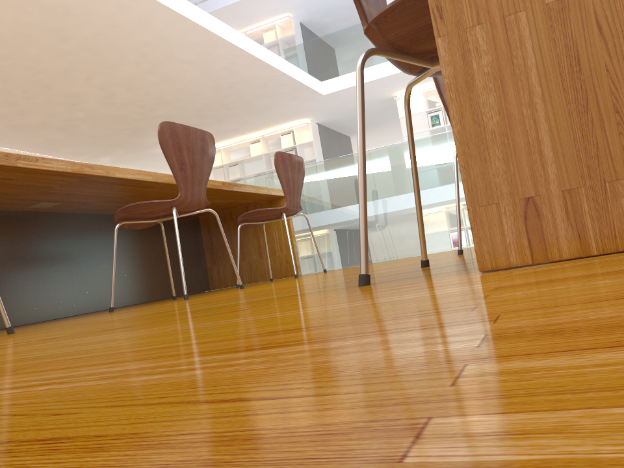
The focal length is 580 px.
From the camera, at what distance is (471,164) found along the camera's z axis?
2.08 ft

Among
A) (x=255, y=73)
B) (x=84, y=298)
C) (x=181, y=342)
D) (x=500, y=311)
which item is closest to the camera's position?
(x=500, y=311)

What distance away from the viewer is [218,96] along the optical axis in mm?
8721

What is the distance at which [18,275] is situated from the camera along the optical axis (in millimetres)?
2776

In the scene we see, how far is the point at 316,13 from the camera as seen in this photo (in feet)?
35.6

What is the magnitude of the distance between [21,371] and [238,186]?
305 cm

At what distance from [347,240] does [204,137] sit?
1.75 meters

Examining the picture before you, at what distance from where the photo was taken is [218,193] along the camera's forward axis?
132 inches

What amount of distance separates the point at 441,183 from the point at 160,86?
5.50 metres

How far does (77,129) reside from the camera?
922cm

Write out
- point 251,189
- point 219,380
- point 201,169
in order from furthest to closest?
point 251,189 > point 201,169 > point 219,380

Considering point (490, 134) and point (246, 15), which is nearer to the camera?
point (490, 134)

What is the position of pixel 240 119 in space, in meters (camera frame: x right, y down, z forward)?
(-1.23, -1.96, 9.84)

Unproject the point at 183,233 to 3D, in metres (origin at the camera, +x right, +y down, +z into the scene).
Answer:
(-0.91, -0.01, 4.06)

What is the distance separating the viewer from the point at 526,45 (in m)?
0.61

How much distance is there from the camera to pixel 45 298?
9.51 ft

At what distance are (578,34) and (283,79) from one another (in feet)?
26.7

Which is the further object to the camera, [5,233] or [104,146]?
[104,146]

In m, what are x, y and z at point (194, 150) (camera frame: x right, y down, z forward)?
(-0.48, -0.34, 2.34)

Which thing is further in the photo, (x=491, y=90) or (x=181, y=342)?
(x=491, y=90)

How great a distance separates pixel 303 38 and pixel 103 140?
423cm

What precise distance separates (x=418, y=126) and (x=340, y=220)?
635 centimetres

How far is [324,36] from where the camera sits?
9361mm
